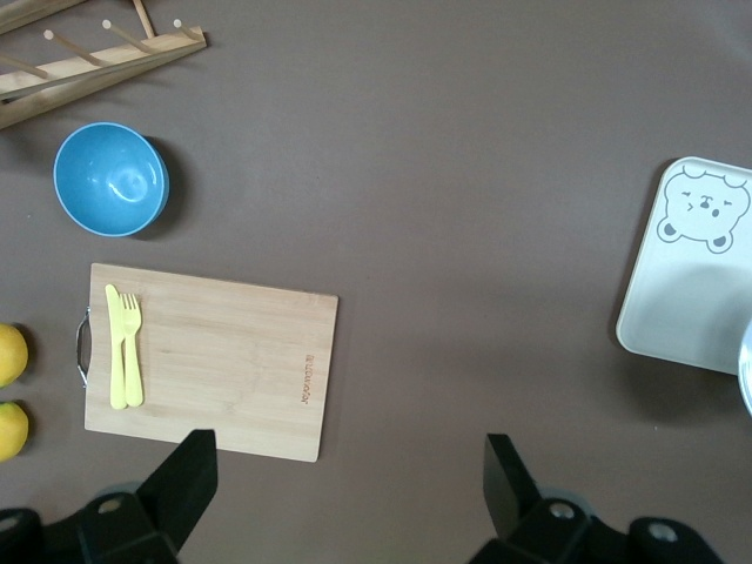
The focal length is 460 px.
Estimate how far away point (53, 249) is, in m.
0.604
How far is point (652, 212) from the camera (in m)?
0.595
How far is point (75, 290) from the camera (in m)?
0.612
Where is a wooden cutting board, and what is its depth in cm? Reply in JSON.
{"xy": [235, 366], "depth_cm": 61.6}
